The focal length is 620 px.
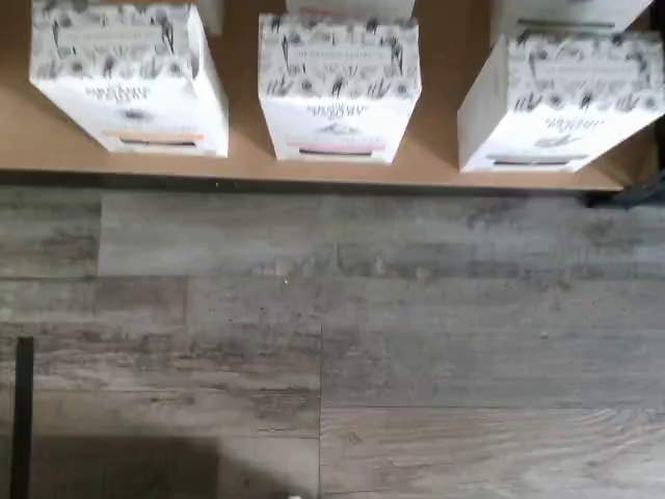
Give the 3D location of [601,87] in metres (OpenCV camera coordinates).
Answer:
(0.192, -0.128, 0.468)

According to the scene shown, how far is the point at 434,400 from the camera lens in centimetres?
68.2

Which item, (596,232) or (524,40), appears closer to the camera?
(524,40)

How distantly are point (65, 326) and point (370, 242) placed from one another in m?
0.344

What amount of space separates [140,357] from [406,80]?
0.416m

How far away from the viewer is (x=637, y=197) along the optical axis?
661 mm

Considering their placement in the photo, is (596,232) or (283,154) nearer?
(283,154)

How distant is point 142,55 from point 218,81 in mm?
121

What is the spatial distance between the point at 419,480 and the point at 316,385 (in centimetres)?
14.8

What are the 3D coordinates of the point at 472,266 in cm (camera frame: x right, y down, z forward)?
(14.7, 0.6, 70.5)

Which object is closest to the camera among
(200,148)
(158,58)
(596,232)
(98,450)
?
(158,58)

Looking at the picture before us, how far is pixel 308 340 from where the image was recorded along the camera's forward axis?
2.254ft

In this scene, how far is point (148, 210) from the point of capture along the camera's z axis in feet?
2.306

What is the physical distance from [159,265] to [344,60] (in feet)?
1.124

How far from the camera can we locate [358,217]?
71.0cm

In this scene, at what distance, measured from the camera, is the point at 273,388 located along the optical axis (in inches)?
26.72

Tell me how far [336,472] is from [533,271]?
30.9 centimetres

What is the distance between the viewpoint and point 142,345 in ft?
2.238

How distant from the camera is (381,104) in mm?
477

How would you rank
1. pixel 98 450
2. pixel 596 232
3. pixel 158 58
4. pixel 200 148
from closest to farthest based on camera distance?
pixel 158 58
pixel 200 148
pixel 98 450
pixel 596 232

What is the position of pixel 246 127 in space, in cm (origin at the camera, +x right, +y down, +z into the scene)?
(-9.8, -13.8, 64.7)

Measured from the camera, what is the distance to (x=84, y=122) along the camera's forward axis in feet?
1.804

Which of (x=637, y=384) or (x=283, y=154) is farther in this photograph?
(x=637, y=384)
